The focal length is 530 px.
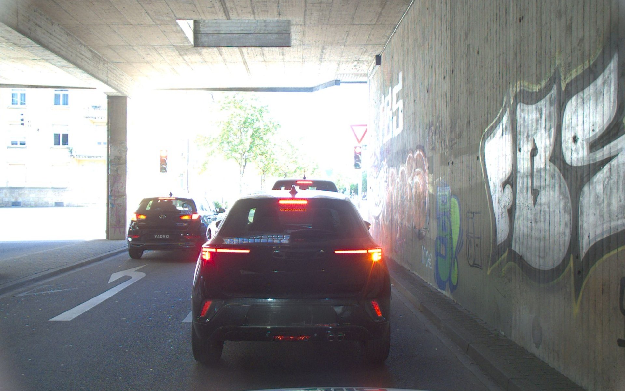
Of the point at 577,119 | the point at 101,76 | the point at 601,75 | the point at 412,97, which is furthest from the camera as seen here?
the point at 101,76

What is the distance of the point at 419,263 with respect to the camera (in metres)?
9.52

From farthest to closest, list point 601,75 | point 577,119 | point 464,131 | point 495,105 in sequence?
1. point 464,131
2. point 495,105
3. point 577,119
4. point 601,75

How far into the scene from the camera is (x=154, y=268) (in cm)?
1070

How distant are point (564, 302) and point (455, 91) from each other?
3.70m

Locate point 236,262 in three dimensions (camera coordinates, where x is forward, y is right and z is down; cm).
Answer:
(432, -66, 55)

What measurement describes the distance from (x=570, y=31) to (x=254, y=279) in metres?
3.21

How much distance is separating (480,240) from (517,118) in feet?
5.32

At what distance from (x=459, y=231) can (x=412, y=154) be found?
124 inches

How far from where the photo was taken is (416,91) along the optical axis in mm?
9625

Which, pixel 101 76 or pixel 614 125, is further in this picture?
pixel 101 76

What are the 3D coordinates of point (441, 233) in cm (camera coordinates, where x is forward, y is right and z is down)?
(802, 189, 60)

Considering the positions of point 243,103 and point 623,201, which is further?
point 243,103

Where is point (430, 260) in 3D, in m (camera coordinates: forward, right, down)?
(8.65, 1.86, 1.07)

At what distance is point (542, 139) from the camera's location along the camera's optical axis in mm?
4745

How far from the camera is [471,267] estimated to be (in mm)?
6649

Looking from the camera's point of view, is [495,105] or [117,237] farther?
[117,237]

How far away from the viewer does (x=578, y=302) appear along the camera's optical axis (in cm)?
415

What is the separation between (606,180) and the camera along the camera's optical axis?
12.5ft

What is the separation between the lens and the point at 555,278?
4.52 metres

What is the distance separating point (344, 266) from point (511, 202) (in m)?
2.16

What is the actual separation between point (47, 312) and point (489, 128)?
5781 millimetres

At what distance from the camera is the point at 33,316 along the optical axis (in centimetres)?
643
